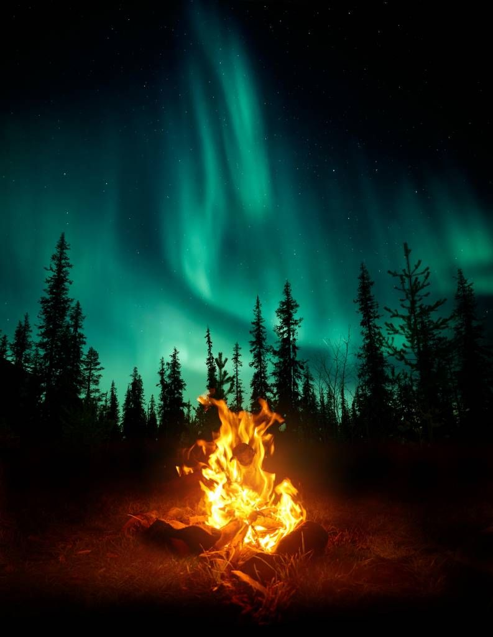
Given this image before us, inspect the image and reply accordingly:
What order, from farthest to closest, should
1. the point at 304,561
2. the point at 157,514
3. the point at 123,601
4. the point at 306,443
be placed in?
the point at 306,443 > the point at 157,514 > the point at 304,561 > the point at 123,601

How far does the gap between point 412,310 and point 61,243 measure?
28.7m

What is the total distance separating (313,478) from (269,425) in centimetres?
401

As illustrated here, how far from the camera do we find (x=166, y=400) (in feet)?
181

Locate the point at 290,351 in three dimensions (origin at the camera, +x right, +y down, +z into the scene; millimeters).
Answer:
(3914, 2992, 32375)

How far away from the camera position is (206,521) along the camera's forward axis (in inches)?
253

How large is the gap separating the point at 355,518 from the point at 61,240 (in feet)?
107

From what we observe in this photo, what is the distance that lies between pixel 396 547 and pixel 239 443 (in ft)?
10.4

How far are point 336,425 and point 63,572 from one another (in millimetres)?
11919

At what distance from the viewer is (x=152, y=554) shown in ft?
18.5

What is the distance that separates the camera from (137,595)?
4.44m

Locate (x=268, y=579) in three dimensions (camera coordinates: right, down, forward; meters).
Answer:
(0.29, 3.41, 4.71)

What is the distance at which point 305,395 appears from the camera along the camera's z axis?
22516mm

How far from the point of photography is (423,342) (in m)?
17.2

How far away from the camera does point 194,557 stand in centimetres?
546

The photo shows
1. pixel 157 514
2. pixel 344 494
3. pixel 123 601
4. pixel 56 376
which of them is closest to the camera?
pixel 123 601

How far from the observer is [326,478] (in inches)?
396

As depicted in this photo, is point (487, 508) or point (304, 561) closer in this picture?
point (304, 561)

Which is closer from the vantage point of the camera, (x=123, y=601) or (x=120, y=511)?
(x=123, y=601)

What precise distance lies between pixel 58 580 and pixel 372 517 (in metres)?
5.95

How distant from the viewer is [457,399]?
30.9 metres

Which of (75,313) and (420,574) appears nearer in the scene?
(420,574)

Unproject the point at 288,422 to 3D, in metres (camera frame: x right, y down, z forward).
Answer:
(2.90, 7.10, 24.67)
